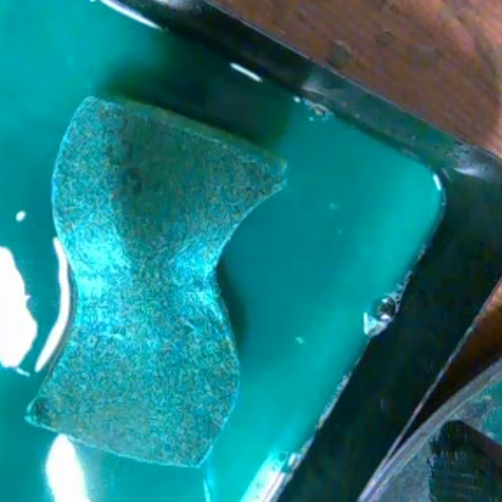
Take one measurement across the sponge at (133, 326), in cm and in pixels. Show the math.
Real size ≈ 11.5 cm
Edge pixels: (105, 449), (182, 117)
Size in the image = √((182 - 105)² + (449 - 117)²) = 341 px
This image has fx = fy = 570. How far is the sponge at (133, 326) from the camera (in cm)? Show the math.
Depth = focal length · real size / size in the image = 570 · 11.5 / 341 = 19.2 cm
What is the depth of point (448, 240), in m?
0.203
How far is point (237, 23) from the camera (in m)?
0.163
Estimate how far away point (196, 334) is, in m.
0.192
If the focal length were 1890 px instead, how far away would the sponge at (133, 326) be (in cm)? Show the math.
Depth = focal length · real size / size in the image = 1890 · 11.5 / 341 = 63.7 cm
